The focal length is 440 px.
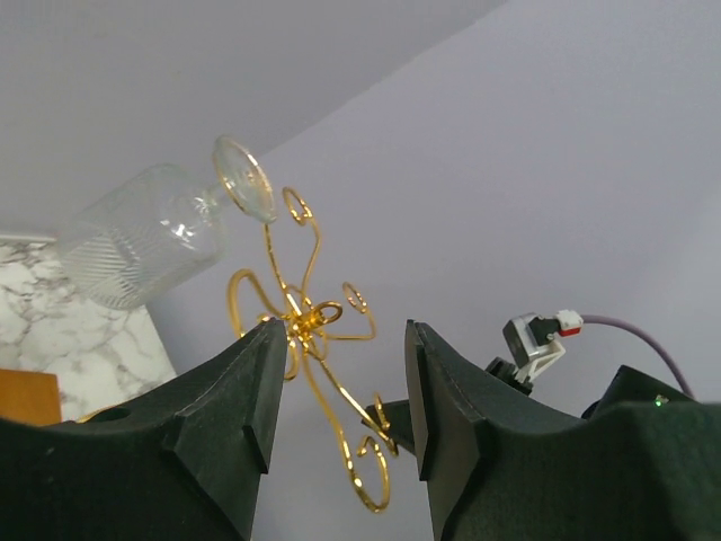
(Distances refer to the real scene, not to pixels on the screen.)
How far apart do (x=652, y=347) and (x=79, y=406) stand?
2.137 feet

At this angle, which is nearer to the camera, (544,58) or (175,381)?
(175,381)

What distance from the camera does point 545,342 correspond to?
0.37 metres

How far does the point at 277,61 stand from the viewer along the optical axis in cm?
45.3

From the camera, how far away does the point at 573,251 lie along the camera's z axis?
1.717ft

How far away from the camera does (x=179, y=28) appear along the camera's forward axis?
356 mm

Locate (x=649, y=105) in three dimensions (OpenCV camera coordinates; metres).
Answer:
(0.320, -0.192, 0.491)

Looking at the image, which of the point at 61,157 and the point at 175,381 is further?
the point at 61,157

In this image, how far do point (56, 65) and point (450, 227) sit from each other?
42.7 cm

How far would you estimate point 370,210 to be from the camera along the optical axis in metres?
0.60

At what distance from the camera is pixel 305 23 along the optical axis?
1.381 feet

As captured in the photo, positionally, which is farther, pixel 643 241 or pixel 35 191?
pixel 643 241

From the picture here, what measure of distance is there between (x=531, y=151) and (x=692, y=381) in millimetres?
322

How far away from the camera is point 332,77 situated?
1.735ft

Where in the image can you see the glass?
(141, 237)

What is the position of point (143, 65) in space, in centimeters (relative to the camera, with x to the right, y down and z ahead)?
(-18.9, -18.0, 37.4)

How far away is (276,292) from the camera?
63.9cm

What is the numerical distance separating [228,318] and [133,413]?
0.61m
